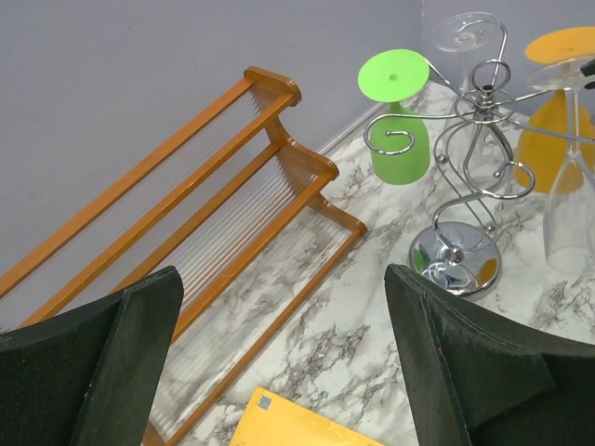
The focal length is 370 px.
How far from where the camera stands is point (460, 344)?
82 mm

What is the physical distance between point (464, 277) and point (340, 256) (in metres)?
0.207

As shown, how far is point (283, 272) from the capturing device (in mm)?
681

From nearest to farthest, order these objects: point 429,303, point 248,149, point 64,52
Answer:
point 429,303 → point 64,52 → point 248,149

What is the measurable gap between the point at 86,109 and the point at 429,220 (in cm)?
57.8

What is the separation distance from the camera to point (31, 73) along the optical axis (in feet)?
1.430

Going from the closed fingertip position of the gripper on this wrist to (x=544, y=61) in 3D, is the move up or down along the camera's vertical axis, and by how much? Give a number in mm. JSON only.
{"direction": "up", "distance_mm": 182}

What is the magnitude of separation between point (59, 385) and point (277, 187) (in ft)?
2.185

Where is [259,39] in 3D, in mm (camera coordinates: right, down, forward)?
(-69, -315, 606)

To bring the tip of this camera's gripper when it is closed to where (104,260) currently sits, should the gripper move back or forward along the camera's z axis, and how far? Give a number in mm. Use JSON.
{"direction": "forward", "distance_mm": 254}

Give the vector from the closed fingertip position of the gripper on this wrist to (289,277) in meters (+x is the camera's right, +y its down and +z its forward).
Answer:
(-0.014, 0.072, 0.524)

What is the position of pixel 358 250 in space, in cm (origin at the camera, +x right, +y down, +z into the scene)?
(10.6, 4.1, 67.1)

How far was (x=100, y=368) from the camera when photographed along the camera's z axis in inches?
3.45

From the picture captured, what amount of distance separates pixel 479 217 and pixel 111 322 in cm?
66.8

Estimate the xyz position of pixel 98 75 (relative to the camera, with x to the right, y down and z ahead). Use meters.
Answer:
(-0.271, -0.204, 0.482)

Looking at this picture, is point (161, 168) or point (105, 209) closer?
point (105, 209)

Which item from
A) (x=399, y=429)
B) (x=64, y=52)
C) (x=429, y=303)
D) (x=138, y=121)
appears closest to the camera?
(x=429, y=303)

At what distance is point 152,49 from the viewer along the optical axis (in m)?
0.509

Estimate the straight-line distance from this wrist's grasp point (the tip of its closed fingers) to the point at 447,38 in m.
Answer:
0.388

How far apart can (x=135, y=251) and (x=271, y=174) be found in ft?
0.949

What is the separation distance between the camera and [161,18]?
1.625ft

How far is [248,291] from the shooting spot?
0.677 meters

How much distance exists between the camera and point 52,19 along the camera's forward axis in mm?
423

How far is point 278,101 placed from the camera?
49.0 centimetres

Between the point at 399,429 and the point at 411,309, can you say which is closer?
the point at 411,309

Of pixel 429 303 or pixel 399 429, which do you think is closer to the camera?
pixel 429 303

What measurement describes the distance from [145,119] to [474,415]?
0.587m
